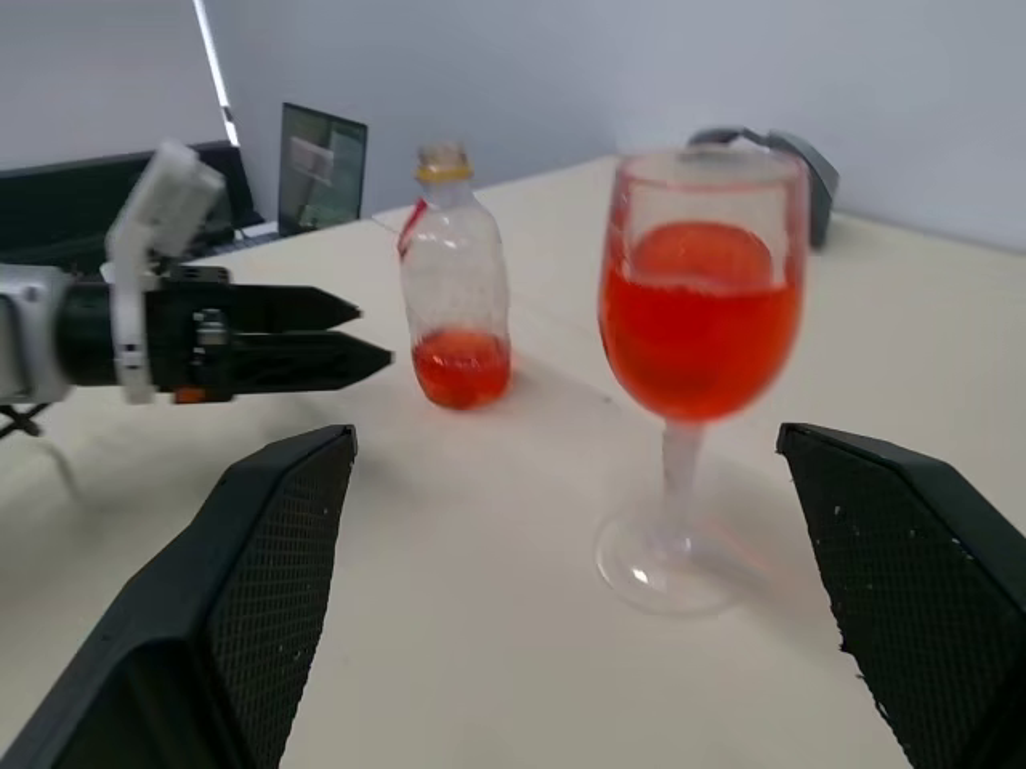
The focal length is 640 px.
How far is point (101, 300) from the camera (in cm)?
27.8
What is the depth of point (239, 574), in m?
0.063
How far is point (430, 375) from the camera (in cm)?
36.9
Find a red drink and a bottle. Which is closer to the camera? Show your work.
Red drink: pixel (696, 321), depth ≈ 18.6 cm
Bottle: pixel (451, 244), depth ≈ 33.2 cm
Depths: 18.6 < 33.2
Closer to the camera: red drink
